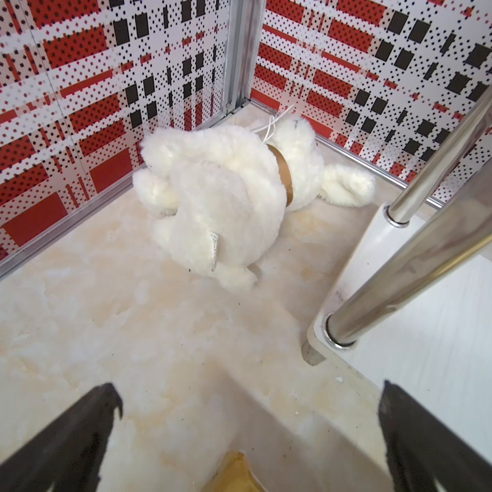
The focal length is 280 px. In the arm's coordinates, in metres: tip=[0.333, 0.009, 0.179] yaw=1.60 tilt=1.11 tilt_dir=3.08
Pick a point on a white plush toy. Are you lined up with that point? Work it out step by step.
White plush toy: pixel (221, 181)
Going straight down, the gripper lands at: (205, 434)
Error right in the picture ≈ -0.007 m, after correcting for the viewing angle (in raw pixels, the point is right of the landing spot)
Error up in the picture ≈ 0.163 m
Picture right, in the arm's axes = (cos(yaw), sin(yaw)) = (cos(1.60), sin(1.60)) = (-0.029, 1.000)
Picture up, in the arm's axes = (-sin(yaw), cos(yaw)) = (-1.000, -0.029)
Move = error right × picture right + error up × picture up = -0.007 × (-0.029, 1.000) + 0.163 × (-1.000, -0.029) = (-0.163, -0.012) m
Goal = tip + move = (0.333, 0.009) + (-0.163, -0.012) = (0.170, -0.003) m
Length of the move = √((-0.163)² + (-0.012)²) = 0.163 m
Lined up (within 0.02 m)? 0.163 ≥ 0.02, so no
